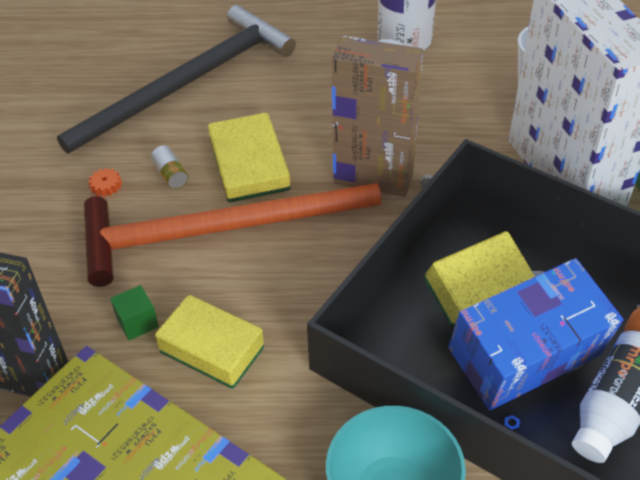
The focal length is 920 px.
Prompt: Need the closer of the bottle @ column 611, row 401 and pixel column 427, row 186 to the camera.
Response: the bottle @ column 611, row 401

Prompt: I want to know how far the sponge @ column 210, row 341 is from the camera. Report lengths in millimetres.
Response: 881 millimetres

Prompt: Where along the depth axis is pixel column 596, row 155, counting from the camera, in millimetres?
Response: 927 millimetres

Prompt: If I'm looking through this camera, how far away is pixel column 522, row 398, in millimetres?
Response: 865 millimetres

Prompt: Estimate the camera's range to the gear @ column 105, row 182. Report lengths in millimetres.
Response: 1057 millimetres

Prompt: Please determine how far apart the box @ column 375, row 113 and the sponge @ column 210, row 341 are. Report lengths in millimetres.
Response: 296 millimetres

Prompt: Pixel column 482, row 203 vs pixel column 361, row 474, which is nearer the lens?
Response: pixel column 361, row 474

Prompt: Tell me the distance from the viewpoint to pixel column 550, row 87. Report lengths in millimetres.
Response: 974 millimetres

